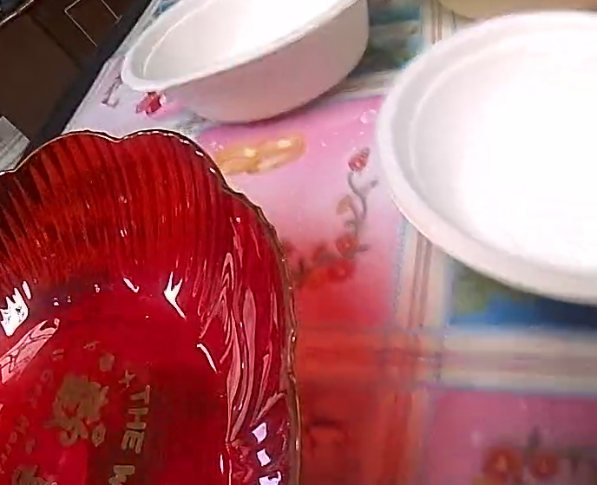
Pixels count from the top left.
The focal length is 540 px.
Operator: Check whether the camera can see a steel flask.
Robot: Nope.
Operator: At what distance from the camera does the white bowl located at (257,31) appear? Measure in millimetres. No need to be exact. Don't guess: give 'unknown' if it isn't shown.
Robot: 319 millimetres.
